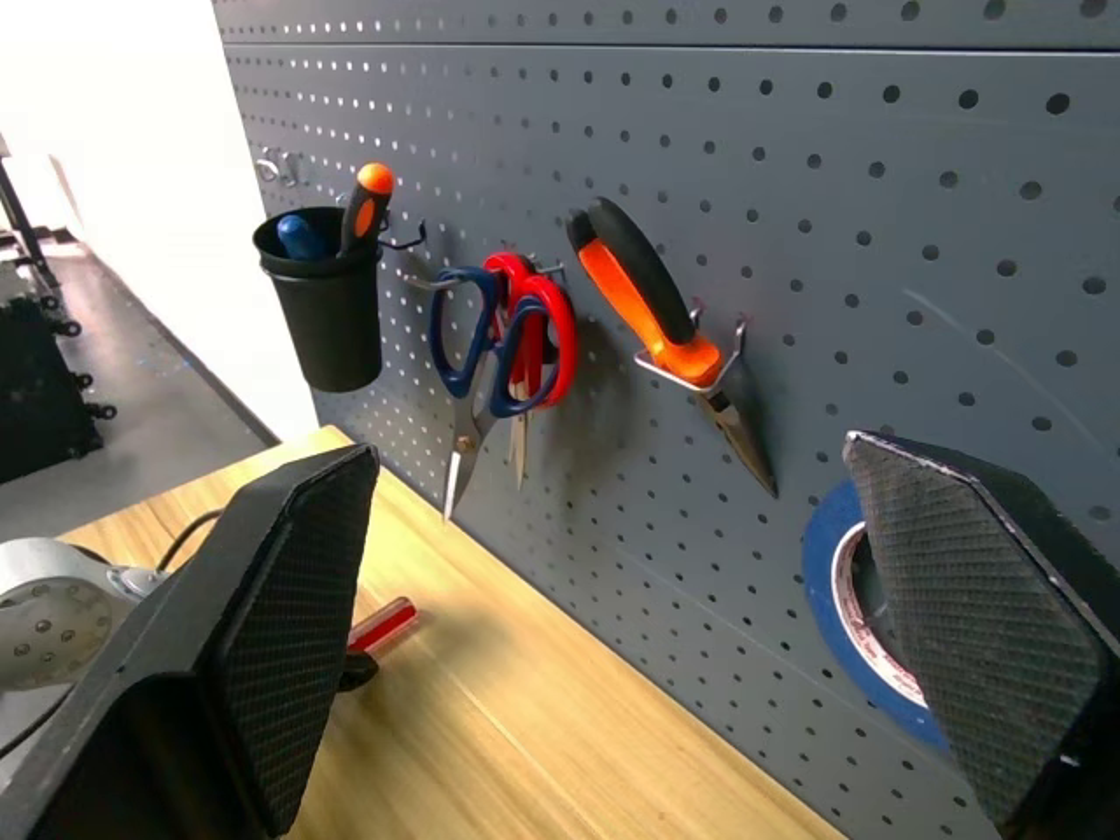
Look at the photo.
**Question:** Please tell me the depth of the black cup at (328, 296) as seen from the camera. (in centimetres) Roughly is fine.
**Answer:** approximately 45 cm

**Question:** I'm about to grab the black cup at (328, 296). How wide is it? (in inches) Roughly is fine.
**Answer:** approximately 3 in

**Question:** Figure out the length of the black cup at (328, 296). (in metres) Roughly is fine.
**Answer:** approximately 0.13 m

